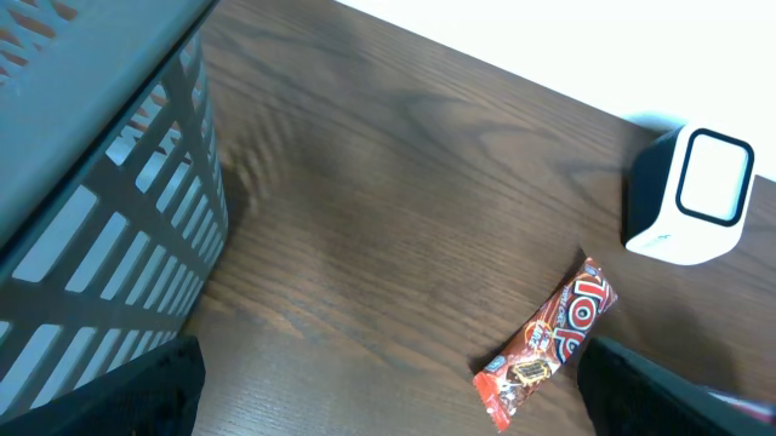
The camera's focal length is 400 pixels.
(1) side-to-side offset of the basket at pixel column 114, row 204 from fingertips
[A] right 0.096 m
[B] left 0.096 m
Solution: B
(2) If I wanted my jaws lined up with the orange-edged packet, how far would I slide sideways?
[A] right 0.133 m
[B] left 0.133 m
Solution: A
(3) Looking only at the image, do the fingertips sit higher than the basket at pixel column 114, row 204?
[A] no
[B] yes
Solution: A
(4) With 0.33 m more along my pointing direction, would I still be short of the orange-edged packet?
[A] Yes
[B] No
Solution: B
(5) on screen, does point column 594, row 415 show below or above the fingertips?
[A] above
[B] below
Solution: B
